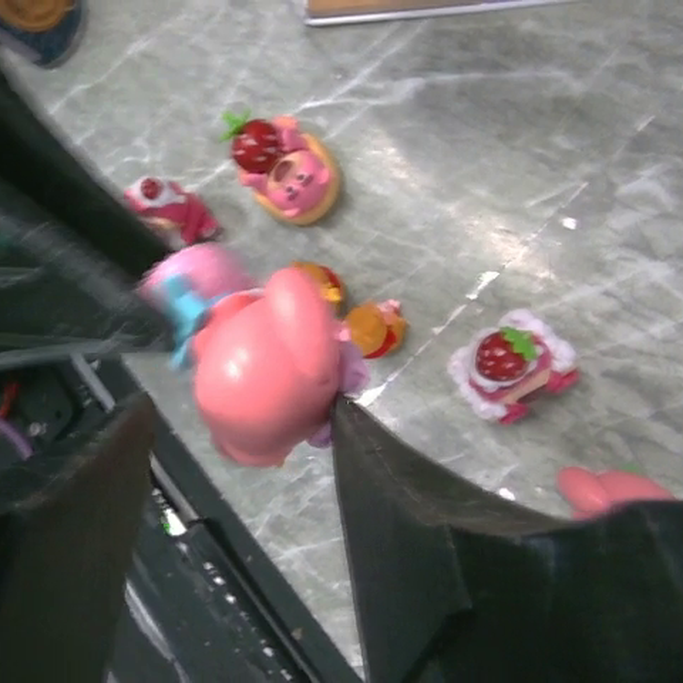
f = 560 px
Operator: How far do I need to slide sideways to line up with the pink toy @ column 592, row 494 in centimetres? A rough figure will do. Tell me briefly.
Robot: Looks like 14cm to the right.
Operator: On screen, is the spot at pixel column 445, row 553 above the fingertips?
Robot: No.
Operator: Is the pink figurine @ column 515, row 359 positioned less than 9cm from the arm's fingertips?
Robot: no
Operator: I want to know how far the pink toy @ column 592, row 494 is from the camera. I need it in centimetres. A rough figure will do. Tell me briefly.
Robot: About 23cm from the camera.
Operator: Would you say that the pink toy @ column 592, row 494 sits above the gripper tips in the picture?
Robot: No.
